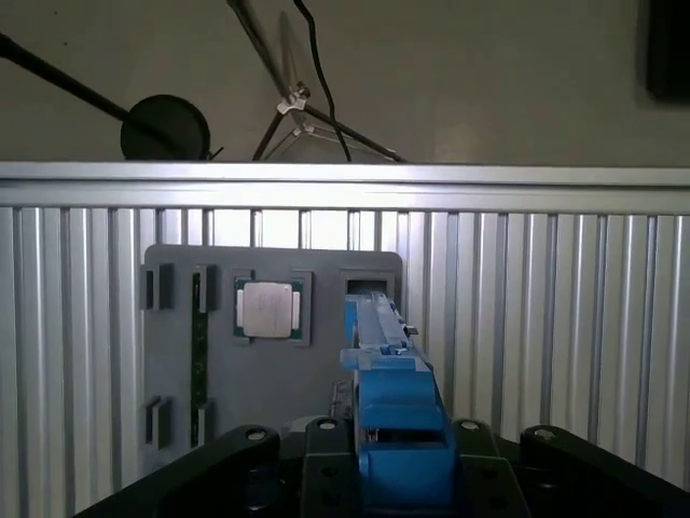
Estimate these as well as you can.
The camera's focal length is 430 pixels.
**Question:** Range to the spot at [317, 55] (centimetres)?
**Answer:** 112.4

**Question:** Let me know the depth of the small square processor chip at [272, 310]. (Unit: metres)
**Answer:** 0.327

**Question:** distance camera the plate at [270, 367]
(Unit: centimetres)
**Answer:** 34.0

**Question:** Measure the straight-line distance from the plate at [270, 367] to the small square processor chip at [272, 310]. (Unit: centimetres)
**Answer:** 4.9

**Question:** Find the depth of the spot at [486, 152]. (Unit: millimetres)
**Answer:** 1144

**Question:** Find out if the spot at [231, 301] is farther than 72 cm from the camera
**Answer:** No

